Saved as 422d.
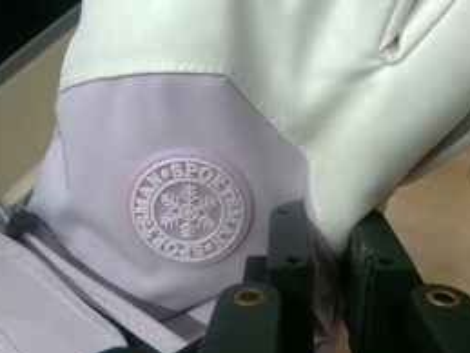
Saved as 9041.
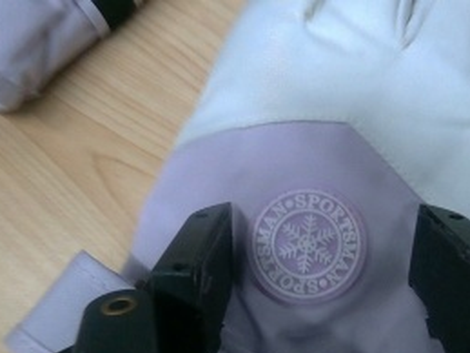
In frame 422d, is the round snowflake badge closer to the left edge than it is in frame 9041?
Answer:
yes
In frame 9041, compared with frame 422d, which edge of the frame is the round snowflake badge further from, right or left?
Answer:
left
